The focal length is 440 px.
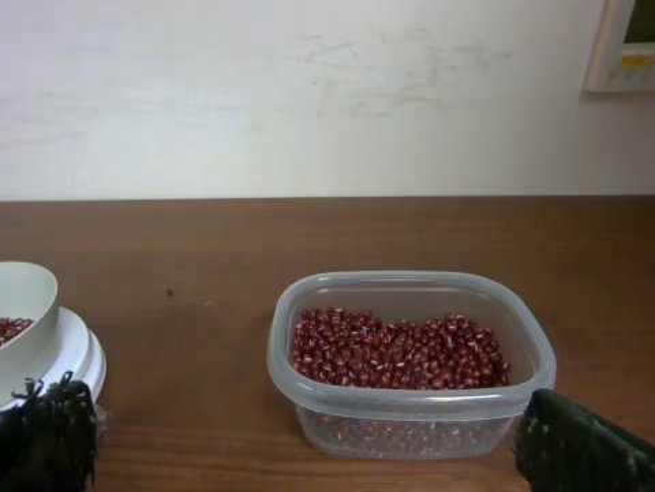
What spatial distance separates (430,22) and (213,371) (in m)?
0.449

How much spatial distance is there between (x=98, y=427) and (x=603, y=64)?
2.066 feet

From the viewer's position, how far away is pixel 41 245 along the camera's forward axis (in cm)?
51.3

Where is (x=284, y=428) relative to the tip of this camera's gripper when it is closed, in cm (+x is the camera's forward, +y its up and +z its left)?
(19.9, -8.7, 2.5)

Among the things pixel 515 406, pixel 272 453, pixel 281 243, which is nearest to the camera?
pixel 515 406

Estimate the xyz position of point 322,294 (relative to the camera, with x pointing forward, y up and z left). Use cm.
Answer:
(31.5, -3.4, 0.4)

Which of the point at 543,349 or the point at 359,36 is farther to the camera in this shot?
the point at 359,36

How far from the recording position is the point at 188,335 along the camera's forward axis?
1.226ft

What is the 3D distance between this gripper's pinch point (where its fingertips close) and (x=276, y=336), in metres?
0.171

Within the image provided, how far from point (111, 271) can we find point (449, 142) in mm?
442

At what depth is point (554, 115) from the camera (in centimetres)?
57.0

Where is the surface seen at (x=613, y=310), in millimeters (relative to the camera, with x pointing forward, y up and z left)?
(403, -58, -256)

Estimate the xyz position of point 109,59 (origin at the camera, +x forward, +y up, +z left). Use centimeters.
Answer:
(53.6, 23.1, 27.0)

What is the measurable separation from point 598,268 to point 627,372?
6.11 inches

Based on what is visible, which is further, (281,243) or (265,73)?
(265,73)

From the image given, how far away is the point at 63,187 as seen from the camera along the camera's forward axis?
24.47 inches

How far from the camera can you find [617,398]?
1.037ft

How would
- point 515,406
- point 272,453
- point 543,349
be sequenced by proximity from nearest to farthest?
point 515,406 → point 543,349 → point 272,453

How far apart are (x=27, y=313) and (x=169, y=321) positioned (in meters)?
0.109

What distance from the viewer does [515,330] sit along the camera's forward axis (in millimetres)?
281

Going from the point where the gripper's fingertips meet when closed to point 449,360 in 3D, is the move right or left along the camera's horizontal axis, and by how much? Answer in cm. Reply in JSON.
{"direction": "right", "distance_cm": 8.3}

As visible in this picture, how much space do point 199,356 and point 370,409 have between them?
7.00 inches

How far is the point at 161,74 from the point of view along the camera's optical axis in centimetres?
54.5

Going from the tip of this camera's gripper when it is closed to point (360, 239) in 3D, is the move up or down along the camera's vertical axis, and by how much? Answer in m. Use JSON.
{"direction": "up", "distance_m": 0.042}

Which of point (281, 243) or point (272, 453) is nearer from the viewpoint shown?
point (272, 453)

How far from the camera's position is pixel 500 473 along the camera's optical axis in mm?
267

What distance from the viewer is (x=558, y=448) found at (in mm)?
84
